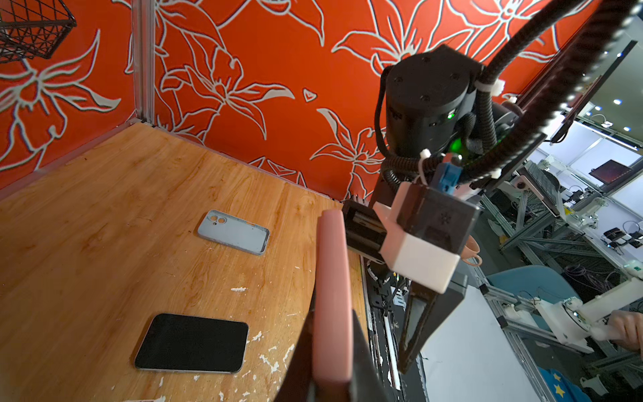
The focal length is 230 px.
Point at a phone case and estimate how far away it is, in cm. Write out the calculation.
Pixel: (222, 228)
Opposite edges: (202, 221), (267, 242)
Apparent size = √((267 - 202)² + (242 - 221)²) = 68 px
Actual size ≈ 15.3 cm
Distance from the camera = focal length × actual size / apparent size = 230 × 15.3 / 68 = 51.8 cm
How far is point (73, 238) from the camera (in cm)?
38.4
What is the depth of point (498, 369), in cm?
60.3
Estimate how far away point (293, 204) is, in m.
0.692
